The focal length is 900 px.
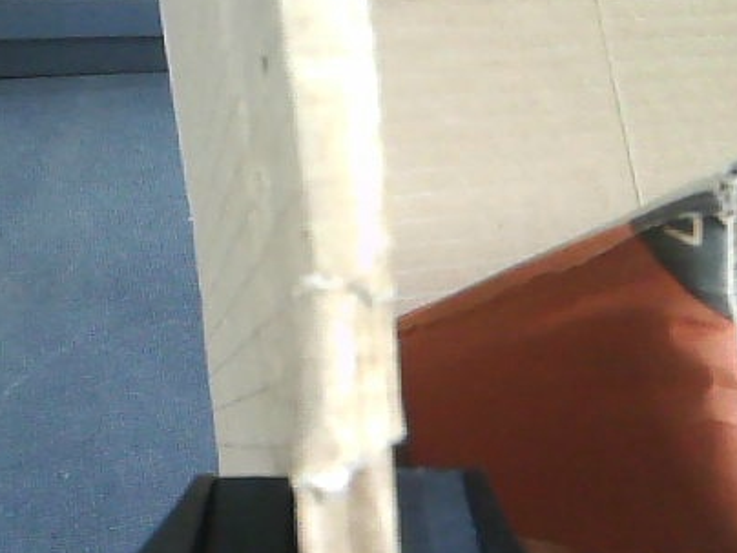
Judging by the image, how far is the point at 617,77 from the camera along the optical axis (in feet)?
1.056

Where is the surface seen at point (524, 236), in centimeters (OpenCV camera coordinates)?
(5.0, -1.3, 29.2)

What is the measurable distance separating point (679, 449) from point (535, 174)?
0.165 m

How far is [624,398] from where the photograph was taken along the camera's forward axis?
0.155 m

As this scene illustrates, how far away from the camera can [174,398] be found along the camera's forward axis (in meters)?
0.597

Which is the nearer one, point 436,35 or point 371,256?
point 371,256

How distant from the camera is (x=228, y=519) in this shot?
97mm

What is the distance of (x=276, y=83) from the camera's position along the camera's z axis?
97mm

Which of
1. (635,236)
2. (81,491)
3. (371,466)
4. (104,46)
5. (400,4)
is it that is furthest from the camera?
(104,46)

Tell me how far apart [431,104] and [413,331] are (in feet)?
0.339

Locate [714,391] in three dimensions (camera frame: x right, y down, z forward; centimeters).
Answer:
(5.2, 1.7, 13.9)

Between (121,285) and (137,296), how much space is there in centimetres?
1.5

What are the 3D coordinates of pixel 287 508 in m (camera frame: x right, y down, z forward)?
(-0.009, 0.025, 0.097)

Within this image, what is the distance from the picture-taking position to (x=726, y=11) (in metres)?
0.341

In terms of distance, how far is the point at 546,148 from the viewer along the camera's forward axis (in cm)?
30.5

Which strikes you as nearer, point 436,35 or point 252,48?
point 252,48

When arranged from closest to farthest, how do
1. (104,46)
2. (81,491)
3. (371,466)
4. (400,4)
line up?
1. (371,466)
2. (400,4)
3. (81,491)
4. (104,46)

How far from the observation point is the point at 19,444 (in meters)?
0.552

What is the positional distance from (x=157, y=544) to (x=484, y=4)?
0.850ft

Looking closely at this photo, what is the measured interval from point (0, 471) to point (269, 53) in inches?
19.99

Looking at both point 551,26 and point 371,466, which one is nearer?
point 371,466

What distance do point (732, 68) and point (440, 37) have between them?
0.365ft

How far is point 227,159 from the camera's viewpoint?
0.129 m
